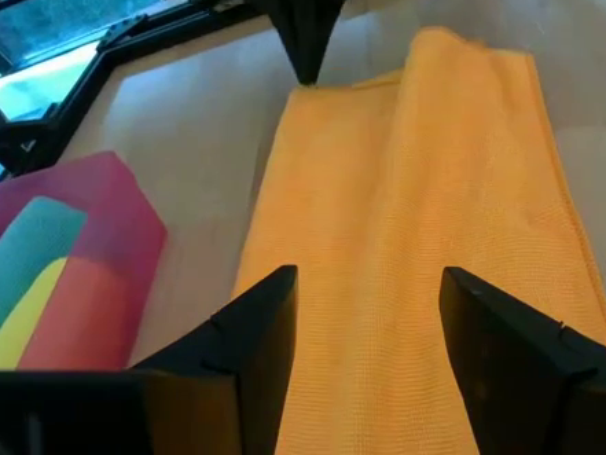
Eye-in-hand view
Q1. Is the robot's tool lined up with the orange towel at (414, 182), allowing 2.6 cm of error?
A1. No.

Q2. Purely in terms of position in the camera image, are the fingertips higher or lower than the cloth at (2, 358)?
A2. Higher.

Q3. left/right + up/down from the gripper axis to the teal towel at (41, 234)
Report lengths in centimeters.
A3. 20.6 cm to the left, then 5.9 cm down.

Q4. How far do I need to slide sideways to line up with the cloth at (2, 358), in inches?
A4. 7.0 in to the left.

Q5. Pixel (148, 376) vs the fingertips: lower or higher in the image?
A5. Lower.

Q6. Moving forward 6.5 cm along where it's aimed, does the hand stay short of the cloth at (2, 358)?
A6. Yes.

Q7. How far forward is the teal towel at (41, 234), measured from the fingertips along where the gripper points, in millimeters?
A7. About 175 mm.

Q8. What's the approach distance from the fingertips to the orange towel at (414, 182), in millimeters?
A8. About 160 mm.

